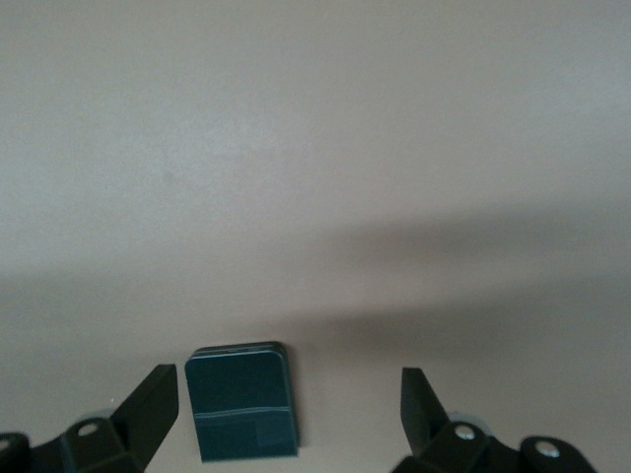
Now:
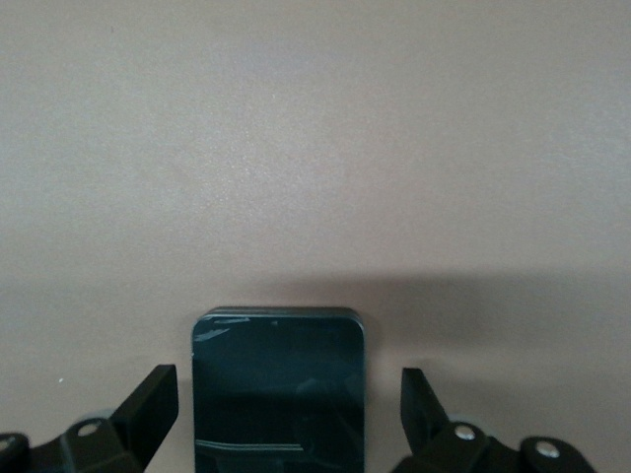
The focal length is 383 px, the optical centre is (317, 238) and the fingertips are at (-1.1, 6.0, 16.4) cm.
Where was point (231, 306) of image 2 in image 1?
[215, 347]
